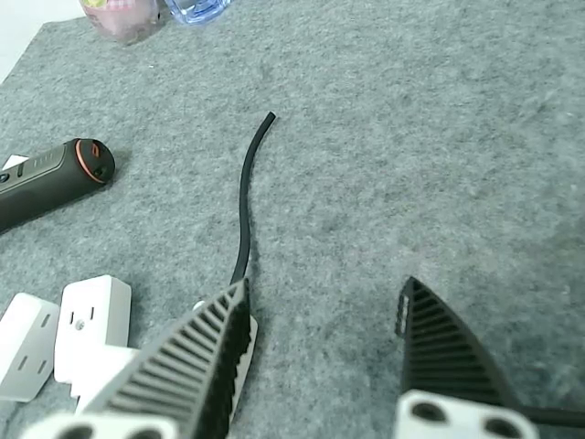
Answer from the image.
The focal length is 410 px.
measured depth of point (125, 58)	0.384 m
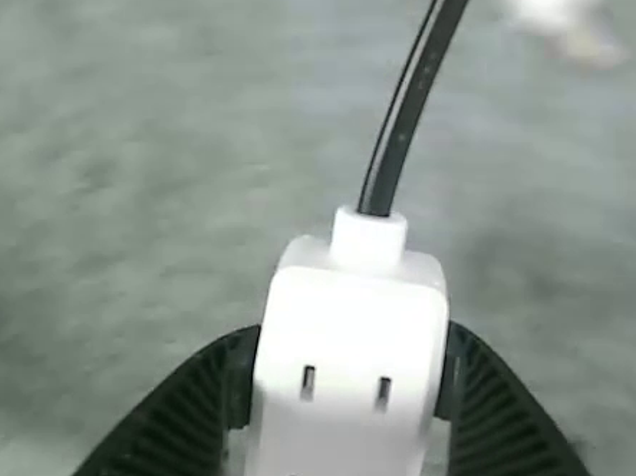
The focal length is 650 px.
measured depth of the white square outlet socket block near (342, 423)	0.116 m
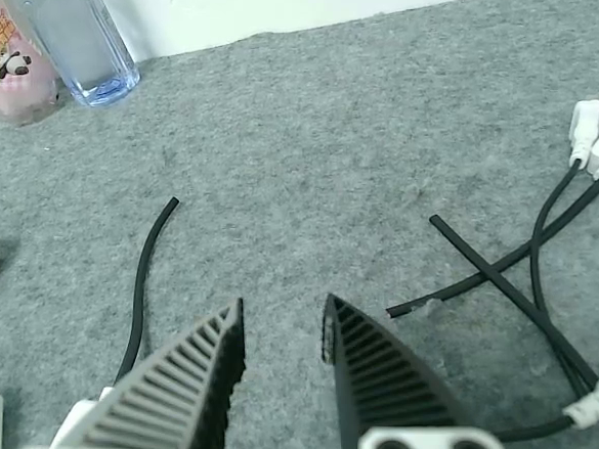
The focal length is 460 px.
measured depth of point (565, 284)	0.208 m
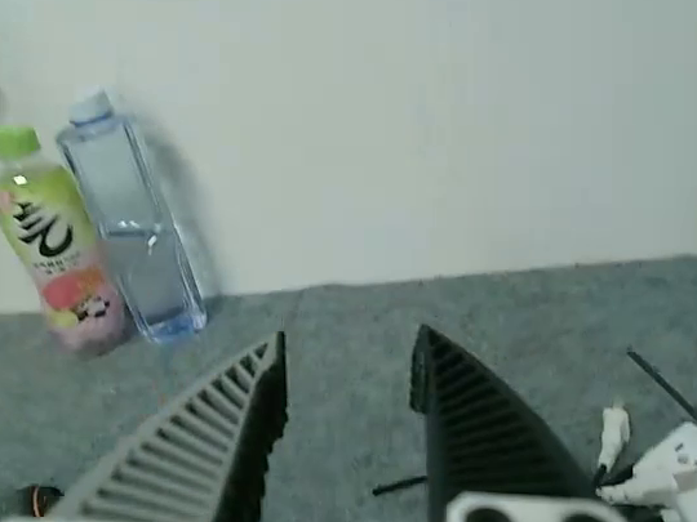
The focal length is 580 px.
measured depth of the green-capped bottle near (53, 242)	0.477 m
